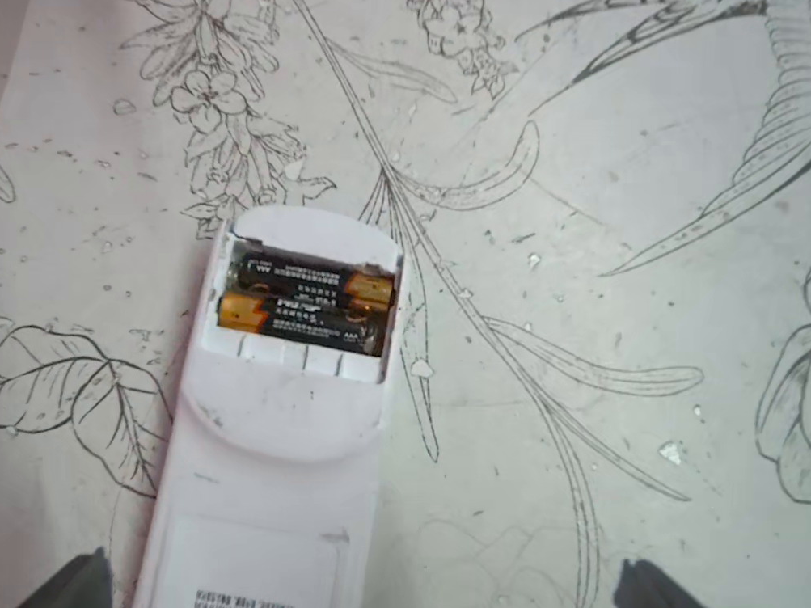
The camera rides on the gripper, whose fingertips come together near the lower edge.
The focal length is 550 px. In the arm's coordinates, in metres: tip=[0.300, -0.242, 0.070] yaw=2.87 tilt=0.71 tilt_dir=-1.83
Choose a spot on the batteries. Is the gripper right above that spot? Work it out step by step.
Batteries: pixel (309, 305)
Spot straight below the gripper: (358, 545)
Error right in the image ≈ -0.014 m
Error up in the image ≈ 0.057 m
Image right, in the arm's axes = (cos(yaw), sin(yaw)) = (cos(2.87), sin(2.87)) = (-0.963, 0.268)
Image up, in the arm's axes = (-sin(yaw), cos(yaw)) = (-0.268, -0.963)
Move = error right * image right + error up * image up = -0.014 * (-0.963, 0.268) + 0.057 * (-0.268, -0.963) = (-0.002, -0.059) m
New position = tip + move = (0.300, -0.242) + (-0.002, -0.059) = (0.298, -0.301) m
Length of the move = sqrt((-0.002)^2 + (-0.059)^2) = 0.059 m
Lined up (within 0.02 m)? 0.059 >= 0.02, so no
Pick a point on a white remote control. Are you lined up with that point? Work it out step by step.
White remote control: pixel (262, 481)
Spot straight below the gripper: (358, 545)
Error right in the image ≈ -0.025 m
Error up in the image ≈ 0.015 m
Image right, in the arm's axes = (cos(yaw), sin(yaw)) = (cos(2.87), sin(2.87)) = (-0.963, 0.268)
Image up, in the arm's axes = (-sin(yaw), cos(yaw)) = (-0.268, -0.963)
Move = error right * image right + error up * image up = -0.025 * (-0.963, 0.268) + 0.015 * (-0.268, -0.963) = (0.020, -0.021) m
New position = tip + move = (0.300, -0.242) + (0.020, -0.021) = (0.320, -0.263) m
Length of the move = sqrt(0.020^2 + (-0.021)^2) = 0.029 m
Lined up (within 0.02 m)? 0.029 >= 0.02, so no
